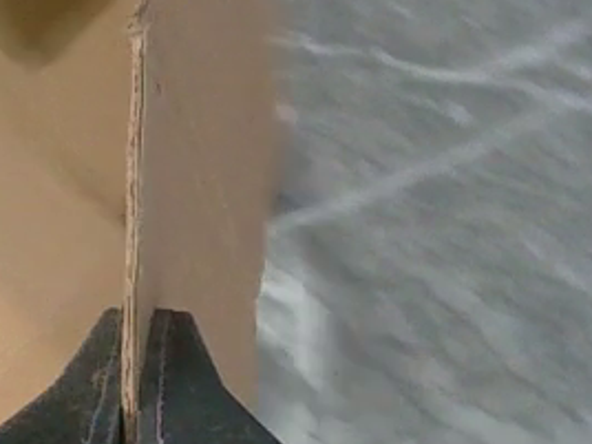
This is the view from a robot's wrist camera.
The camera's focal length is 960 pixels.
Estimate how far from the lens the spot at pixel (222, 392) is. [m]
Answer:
0.106 meters.
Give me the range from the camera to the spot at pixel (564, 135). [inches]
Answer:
12.1 inches.
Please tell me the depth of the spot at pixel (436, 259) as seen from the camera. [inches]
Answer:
12.0 inches.
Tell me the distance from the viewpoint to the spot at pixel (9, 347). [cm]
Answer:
30.8 centimeters.
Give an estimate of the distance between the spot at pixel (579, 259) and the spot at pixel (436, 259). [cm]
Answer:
4.2 centimeters.
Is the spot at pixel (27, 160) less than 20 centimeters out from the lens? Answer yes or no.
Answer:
No.
